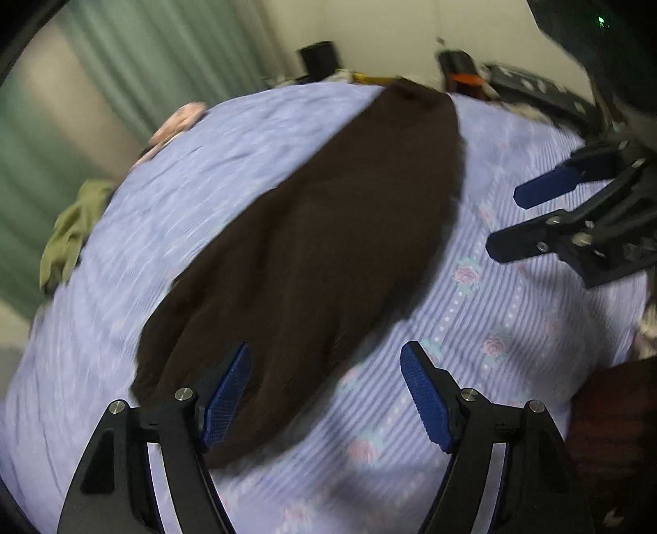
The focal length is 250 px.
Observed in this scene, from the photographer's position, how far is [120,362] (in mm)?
244

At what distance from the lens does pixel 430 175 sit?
0.758ft

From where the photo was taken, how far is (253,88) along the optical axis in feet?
5.593

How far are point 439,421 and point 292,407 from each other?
0.382 feet

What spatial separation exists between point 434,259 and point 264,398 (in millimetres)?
172

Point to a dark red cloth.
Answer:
[612, 431]

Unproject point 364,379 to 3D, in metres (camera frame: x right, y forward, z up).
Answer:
(0.027, 0.166, -0.071)

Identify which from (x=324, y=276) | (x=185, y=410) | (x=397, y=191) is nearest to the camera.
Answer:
(x=185, y=410)

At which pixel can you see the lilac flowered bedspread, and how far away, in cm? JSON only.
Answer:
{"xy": [513, 328], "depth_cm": 14.8}

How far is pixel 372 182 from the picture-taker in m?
0.251

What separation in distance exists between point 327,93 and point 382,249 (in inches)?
21.55

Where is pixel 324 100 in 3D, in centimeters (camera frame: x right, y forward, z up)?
(-0.3, 48.4, 41.4)

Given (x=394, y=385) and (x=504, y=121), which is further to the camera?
(x=504, y=121)

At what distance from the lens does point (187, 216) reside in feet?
1.158

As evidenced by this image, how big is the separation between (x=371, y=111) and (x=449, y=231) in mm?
252

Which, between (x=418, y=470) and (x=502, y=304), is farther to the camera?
(x=502, y=304)

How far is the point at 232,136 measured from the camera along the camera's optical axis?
0.497 meters

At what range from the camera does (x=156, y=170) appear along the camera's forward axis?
0.618 metres

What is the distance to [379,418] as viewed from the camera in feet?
0.487
